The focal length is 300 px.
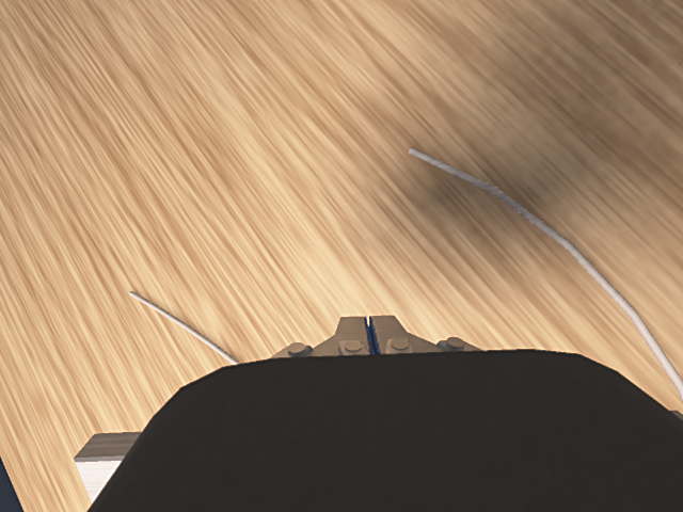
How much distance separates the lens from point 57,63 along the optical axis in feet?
0.813

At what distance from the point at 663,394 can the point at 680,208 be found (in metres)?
0.081

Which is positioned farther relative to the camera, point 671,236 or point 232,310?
point 232,310

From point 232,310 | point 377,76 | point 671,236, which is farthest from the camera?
point 232,310

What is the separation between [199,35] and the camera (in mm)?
204

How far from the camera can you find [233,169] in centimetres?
19.6

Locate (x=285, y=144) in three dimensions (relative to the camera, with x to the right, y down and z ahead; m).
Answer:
(-0.035, -0.069, 0.185)

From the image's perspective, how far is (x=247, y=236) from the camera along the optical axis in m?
0.193

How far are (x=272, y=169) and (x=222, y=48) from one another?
92 millimetres

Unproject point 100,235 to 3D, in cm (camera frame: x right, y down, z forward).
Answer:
(-18.7, -1.6, 23.3)

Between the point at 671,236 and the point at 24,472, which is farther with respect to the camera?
the point at 24,472

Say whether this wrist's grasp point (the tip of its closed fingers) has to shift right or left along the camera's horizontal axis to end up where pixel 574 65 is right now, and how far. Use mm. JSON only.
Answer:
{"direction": "right", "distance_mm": 100}

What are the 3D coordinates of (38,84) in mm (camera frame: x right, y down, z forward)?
(-258, -146, 255)

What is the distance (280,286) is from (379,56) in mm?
145

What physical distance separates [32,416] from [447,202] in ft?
1.232

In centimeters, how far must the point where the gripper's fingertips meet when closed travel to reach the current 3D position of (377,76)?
14.3

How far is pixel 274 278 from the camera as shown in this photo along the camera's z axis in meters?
0.187

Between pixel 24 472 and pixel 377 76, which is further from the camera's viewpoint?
pixel 24 472

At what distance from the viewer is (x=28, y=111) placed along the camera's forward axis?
0.259 meters

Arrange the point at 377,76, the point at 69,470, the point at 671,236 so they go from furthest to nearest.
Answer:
the point at 69,470 → the point at 377,76 → the point at 671,236

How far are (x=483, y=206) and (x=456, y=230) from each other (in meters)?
0.018

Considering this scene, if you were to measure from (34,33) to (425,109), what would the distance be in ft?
1.121

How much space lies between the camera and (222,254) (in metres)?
0.199

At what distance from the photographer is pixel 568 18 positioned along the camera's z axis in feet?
0.461

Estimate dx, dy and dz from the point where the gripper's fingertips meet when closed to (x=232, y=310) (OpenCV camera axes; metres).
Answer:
(-0.081, 0.010, 0.094)

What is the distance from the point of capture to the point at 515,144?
0.147m

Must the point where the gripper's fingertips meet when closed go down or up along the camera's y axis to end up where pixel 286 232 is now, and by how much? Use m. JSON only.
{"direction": "up", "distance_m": 0.041}
